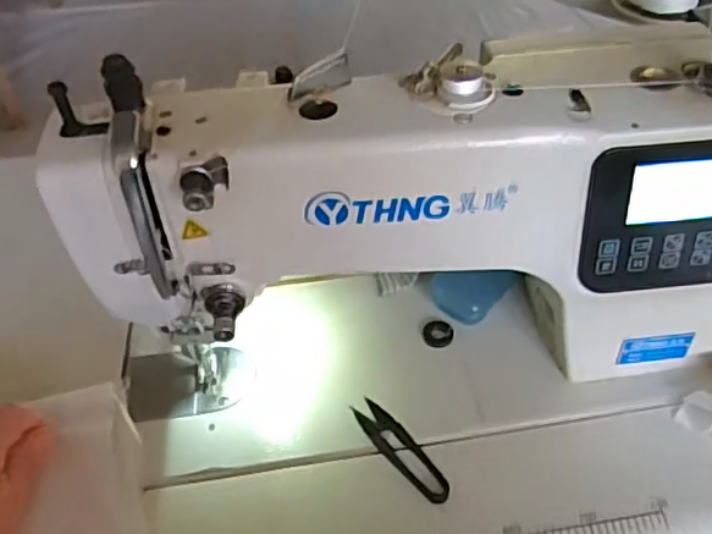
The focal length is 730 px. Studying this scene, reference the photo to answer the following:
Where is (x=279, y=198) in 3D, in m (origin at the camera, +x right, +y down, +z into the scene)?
(-0.042, -0.038, 0.412)

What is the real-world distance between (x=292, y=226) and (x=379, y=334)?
7.50 inches

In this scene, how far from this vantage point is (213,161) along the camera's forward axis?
15.36 inches

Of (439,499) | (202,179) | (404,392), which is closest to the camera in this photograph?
(202,179)

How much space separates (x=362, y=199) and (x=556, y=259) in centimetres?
13.1

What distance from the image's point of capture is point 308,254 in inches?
17.46

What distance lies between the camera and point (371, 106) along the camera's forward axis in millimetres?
426

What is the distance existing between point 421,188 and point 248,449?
0.236 m

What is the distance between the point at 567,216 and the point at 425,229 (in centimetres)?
8.6

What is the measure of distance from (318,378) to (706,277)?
29.1 cm

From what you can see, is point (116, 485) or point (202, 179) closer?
point (202, 179)

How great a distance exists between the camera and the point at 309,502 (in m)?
0.493

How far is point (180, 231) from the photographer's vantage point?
1.385 ft

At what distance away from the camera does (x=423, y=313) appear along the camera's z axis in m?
0.606

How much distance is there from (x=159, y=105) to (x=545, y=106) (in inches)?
8.74

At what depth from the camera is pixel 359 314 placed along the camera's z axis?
23.97 inches

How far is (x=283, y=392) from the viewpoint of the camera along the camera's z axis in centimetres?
56.2

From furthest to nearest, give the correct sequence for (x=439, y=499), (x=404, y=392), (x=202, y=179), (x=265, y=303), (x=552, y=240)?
(x=265, y=303) > (x=404, y=392) > (x=439, y=499) > (x=552, y=240) > (x=202, y=179)

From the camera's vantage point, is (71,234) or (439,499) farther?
(439,499)

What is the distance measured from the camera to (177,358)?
58.4cm

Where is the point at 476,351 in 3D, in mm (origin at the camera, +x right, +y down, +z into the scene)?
(97, 67, 576)

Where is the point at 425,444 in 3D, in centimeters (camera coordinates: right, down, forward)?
(5.0, 12.5, 51.2)

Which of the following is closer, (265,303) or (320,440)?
(320,440)
